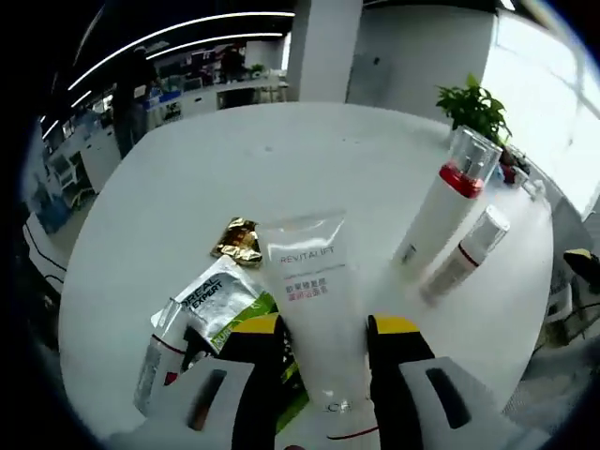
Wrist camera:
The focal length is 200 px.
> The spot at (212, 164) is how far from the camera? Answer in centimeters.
33.9 centimetres.
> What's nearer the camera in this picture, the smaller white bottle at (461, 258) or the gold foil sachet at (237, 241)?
The smaller white bottle.
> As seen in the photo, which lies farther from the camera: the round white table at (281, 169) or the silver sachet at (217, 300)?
The round white table.
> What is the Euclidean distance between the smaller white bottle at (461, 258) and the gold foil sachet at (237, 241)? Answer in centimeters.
23.0 centimetres.
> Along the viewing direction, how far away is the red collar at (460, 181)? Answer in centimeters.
12.2 centimetres.
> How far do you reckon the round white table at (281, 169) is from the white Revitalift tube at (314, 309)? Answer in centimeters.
29.5 centimetres.
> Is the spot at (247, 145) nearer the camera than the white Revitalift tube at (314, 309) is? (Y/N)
N.
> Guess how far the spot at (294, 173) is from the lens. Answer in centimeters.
33.2 centimetres.
